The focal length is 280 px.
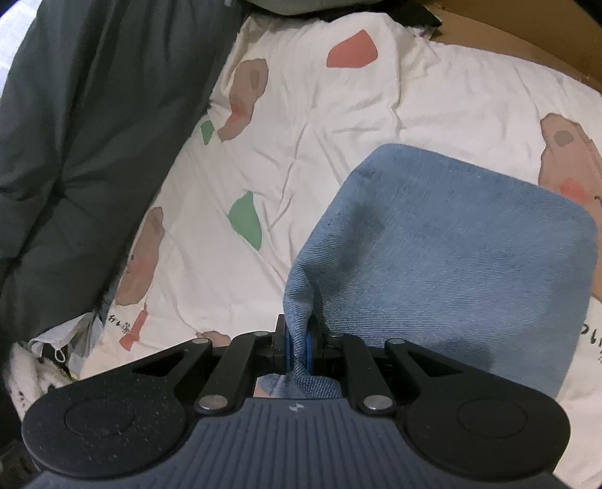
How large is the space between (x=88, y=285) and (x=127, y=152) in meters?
0.282

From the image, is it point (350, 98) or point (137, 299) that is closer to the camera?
point (350, 98)

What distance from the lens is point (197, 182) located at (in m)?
0.413

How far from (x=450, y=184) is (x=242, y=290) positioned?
0.249m

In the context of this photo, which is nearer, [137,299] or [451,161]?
[451,161]

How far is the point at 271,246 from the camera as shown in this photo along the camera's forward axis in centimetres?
31.9

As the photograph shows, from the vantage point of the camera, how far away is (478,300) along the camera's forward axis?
16.2cm

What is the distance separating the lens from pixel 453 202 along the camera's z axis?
0.597 ft

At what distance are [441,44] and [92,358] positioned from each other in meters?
0.837

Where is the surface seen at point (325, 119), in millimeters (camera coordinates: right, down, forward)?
(31, -172, 320)

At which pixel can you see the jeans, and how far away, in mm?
[470,245], 172 mm

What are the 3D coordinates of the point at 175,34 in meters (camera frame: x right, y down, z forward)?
(-0.203, -0.361, 0.311)

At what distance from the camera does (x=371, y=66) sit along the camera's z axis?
295mm

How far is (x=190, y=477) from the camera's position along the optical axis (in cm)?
3.5

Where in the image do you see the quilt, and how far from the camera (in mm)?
(75, 151), 332 mm

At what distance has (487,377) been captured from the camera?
6.1cm

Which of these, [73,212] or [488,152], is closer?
[488,152]

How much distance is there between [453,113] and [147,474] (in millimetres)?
372

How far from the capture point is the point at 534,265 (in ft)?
0.489

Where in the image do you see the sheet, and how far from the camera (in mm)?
[339, 113], 313 mm
